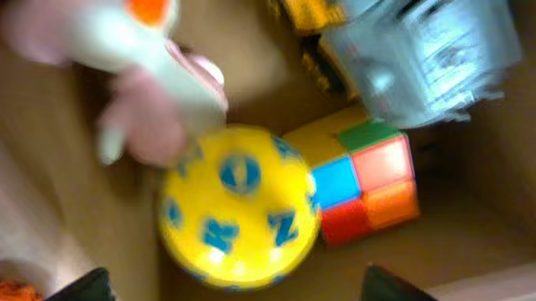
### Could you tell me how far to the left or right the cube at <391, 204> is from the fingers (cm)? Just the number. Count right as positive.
+7.6

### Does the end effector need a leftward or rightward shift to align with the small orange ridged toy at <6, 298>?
left

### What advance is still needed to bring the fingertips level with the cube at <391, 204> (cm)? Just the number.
6.3

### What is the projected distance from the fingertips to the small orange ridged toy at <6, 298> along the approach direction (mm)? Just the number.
94

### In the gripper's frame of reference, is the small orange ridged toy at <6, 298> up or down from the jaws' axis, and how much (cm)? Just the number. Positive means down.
+11.3

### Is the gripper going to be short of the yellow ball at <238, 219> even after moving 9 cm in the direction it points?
No.

